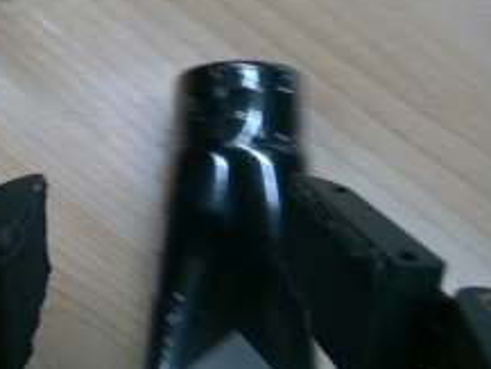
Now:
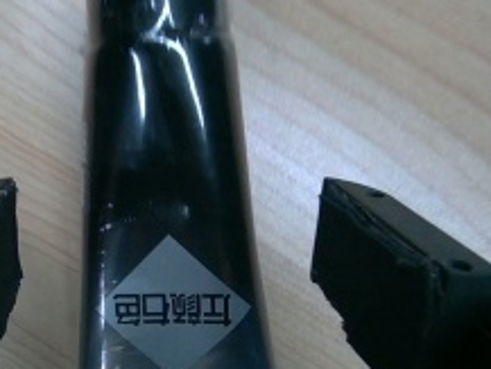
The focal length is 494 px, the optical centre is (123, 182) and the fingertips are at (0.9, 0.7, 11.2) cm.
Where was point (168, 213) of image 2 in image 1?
[236, 306]
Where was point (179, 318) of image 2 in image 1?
out of view
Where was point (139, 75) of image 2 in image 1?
[218, 176]
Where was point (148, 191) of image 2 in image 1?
[218, 284]
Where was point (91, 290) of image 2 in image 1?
out of view
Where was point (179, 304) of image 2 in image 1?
out of view
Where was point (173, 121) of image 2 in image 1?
[248, 221]
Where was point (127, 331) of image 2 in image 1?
out of view
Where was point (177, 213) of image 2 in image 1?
[245, 308]
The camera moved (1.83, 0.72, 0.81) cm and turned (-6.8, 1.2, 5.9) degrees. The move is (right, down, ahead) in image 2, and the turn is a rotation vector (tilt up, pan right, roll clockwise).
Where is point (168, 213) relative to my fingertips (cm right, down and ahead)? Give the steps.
In image 1: (236, 306)
Lens distortion: small
With the camera's turn undone = (236, 306) rotated by (6.8, -1.2, -5.9) degrees = (232, 234)
Parallax in x = 232 − 168 = 64 px
Pixels from centre = 232 − 123 = 109 px
Depth = (focal length × move right − pixels from centre × move ahead) ÷ parallax = (494 × 1.83 − 109 × 0.81) ÷ 64 = (904.02 − 88.29) ÷ 64 = 815.73 ÷ 64 = 12.7 cm
Right of the camera = (x − centre x) × depth ÷ focal length = (168 − 123) × 12.7 ÷ 494 = 1.2 cm
Down from the camera = (y − centre y) × depth ÷ focal length = (213 − 182) × 12.7 ÷ 494 = 0.8 cm
Offset = (right, down, depth) − fingertips = (1.2, 0.8, 12.7) − (0.9, 0.7, 11.2) = (0.3, 0.1, 1.5) cm
Between the fingers? maybe
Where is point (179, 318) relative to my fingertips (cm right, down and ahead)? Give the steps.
In image 1: out of view, so can't triangulate
Estimated depth ≈ 12.1 cm
Right of the camera = (x − centre x) × depth ÷ focal length = (179 − 123) × 12.1 ÷ 494 = 1.4 cm
Down from the camera = (y − centre y) × depth ÷ focal length = (318 − 182) × 12.1 ÷ 494 = 3.3 cm
Offset = (right, down, depth) − fingertips = (1.4, 3.3, 12.1) − (0.9, 0.7, 11.2) = (0.5, 2.6, 0.9) cm
Between the fingers? no
